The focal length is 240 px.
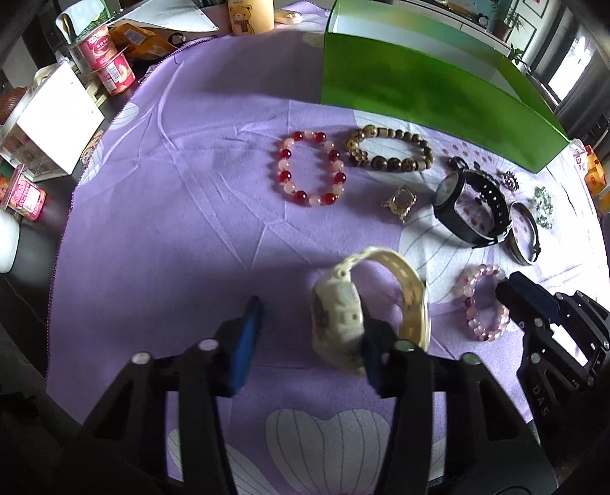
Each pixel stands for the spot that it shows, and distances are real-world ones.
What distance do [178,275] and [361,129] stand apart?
17.0 cm

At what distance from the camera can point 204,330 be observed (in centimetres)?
12.2

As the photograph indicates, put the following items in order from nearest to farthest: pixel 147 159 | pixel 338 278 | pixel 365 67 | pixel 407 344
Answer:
1. pixel 407 344
2. pixel 338 278
3. pixel 365 67
4. pixel 147 159

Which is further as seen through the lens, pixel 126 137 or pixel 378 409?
pixel 126 137

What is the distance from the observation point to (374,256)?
12.0 centimetres

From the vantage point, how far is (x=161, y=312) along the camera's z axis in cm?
12.4

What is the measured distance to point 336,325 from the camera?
92 mm

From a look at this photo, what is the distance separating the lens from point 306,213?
0.15 m

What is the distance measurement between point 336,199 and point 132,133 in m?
0.22

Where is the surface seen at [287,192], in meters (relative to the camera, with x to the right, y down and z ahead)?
(-0.011, -0.032, 0.151)

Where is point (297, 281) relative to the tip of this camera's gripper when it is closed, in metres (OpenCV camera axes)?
(-0.004, -0.012, 0.003)

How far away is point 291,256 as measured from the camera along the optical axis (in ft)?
0.46

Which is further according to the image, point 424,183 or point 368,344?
point 424,183

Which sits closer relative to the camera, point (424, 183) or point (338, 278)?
point (338, 278)

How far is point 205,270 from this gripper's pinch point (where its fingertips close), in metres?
0.06

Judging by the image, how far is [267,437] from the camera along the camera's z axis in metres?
0.10

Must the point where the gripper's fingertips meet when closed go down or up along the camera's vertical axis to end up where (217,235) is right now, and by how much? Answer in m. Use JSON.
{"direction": "up", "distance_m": 0.038}

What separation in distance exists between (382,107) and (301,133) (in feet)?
0.26

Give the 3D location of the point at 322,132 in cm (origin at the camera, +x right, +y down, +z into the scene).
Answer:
(1.3, -8.4, 16.6)

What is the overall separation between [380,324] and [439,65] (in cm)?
18.1

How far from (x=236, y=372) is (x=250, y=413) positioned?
2.59 inches

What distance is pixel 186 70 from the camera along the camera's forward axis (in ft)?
0.70

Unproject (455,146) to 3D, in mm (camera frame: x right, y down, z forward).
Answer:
(141, -89, 174)

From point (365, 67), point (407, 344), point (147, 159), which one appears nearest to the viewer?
point (407, 344)

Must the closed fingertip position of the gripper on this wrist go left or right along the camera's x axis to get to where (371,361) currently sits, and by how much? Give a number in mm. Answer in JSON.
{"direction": "right", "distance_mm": 26}

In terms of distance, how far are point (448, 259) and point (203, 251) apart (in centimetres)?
16.4

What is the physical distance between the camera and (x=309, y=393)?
112 mm
